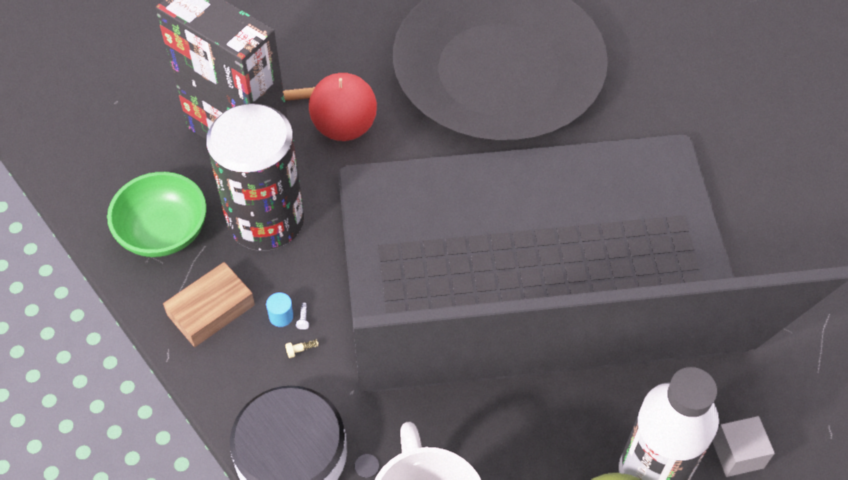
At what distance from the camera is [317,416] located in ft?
2.770

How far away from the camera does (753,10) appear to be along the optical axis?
1117 mm

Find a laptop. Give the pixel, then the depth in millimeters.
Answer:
[549,250], 950 millimeters

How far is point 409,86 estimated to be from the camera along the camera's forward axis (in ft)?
3.394

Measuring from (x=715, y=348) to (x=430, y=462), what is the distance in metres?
0.262

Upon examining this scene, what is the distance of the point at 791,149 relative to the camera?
1.025 m

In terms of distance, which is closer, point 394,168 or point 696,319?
point 696,319

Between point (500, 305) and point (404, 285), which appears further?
point (404, 285)

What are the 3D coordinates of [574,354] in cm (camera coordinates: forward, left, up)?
(84.6, -11.2, -8.5)

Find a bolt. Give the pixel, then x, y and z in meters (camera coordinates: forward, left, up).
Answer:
(299,347), at (0.905, 0.099, -0.086)

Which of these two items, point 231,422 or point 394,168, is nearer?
point 231,422

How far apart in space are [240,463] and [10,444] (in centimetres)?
113.0

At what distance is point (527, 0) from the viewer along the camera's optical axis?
3.610ft

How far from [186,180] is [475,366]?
1.007 feet

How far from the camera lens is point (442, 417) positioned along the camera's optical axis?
882mm

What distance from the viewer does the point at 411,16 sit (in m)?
1.078

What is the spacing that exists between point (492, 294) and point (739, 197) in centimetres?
24.6

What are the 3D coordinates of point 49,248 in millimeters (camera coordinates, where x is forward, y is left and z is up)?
(2009, 663, -15)

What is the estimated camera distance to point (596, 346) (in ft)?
2.719
